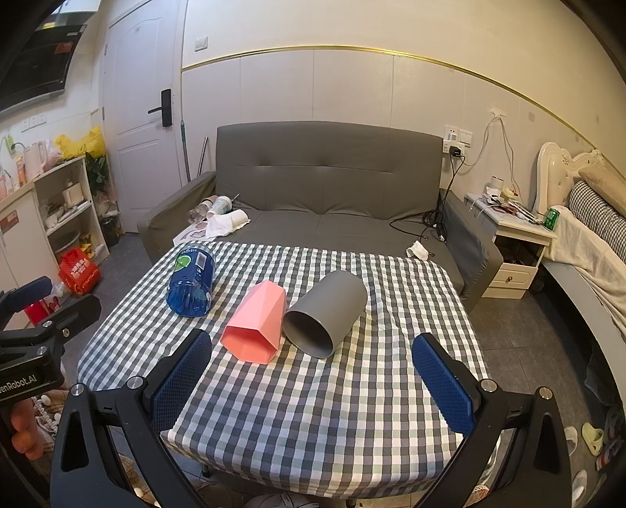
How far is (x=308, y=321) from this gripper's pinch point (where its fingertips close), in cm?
17.0

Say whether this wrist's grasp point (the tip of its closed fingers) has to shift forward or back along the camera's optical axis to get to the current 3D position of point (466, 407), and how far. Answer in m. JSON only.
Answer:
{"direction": "back", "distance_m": 0.075}

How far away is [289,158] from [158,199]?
108.2cm

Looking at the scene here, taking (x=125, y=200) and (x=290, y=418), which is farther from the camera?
(x=125, y=200)

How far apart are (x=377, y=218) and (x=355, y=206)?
12.5cm

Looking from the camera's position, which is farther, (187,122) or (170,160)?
(170,160)

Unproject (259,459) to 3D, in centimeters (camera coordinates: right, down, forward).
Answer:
(-4.9, 18.6, 16.5)

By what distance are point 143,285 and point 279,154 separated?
3.074 ft

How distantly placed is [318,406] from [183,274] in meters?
0.243

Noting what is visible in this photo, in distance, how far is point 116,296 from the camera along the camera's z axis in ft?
3.454

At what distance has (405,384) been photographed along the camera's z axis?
23.8cm

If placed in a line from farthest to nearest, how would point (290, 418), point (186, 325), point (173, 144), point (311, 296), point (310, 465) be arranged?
point (173, 144)
point (186, 325)
point (311, 296)
point (290, 418)
point (310, 465)

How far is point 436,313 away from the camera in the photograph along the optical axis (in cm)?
33.4

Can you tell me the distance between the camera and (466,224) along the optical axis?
2.643ft

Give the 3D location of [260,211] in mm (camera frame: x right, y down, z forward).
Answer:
(-257, -250, 1164)

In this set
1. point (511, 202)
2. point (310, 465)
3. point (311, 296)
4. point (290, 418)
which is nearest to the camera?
point (310, 465)

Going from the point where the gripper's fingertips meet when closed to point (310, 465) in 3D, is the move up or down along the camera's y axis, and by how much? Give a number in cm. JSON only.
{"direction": "down", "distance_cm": 15.1}

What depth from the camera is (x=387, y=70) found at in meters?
0.876

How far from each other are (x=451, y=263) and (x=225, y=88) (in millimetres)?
1423

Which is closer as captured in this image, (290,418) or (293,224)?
(290,418)

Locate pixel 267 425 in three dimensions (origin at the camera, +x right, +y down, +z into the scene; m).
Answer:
(-0.046, 0.164, 0.198)

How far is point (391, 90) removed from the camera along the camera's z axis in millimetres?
932

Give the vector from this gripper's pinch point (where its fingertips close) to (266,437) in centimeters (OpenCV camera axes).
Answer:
(-4.6, 13.5, 5.7)

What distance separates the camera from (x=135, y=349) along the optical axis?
25.4 cm

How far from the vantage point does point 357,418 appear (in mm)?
207

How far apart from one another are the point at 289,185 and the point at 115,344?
40.68 inches

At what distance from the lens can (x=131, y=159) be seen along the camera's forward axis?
4.262ft
